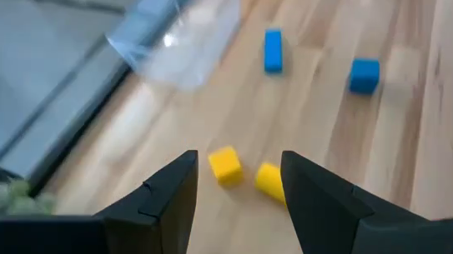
Operator: If the picture loses rows of pixels from its top, does the yellow block at (223, 161) outlast the blue cube at (364, 73)?
A: yes B: no
Robot: A
Operator: A hand reaching in from which edge of the photo is less likely to knock the blue cube at (364, 73), left or right?
A: left B: right
Robot: A
Operator: From the camera's view, which of the two is not the rightmost: the blue cube at (364, 73) or the yellow block at (223, 161)?
A: the yellow block B: the blue cube
Robot: A
